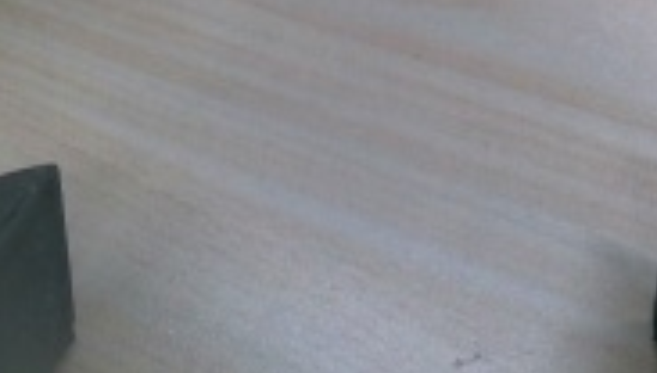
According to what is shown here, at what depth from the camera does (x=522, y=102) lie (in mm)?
134

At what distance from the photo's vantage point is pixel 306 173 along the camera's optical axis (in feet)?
0.424

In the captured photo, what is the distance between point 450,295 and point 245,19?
0.063 meters

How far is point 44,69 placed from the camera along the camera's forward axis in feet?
0.459

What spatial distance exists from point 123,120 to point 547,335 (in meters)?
0.078

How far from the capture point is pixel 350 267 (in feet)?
0.401

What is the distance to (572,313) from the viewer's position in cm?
11.8

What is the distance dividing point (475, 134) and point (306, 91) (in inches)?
1.17

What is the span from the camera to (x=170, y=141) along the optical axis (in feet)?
0.436

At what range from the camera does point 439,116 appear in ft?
0.437

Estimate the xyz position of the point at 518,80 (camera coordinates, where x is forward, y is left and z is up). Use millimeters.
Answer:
(136, -33, 18)

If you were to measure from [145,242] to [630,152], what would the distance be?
0.264 feet

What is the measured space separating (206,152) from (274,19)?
29mm

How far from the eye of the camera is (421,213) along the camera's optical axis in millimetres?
126

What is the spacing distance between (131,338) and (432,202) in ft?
0.169

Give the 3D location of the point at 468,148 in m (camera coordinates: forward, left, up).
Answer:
(0.131, -0.023, 0.006)

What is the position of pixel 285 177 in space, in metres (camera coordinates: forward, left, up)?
(0.129, 0.007, 0.002)

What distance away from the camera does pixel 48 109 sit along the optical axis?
5.37 inches
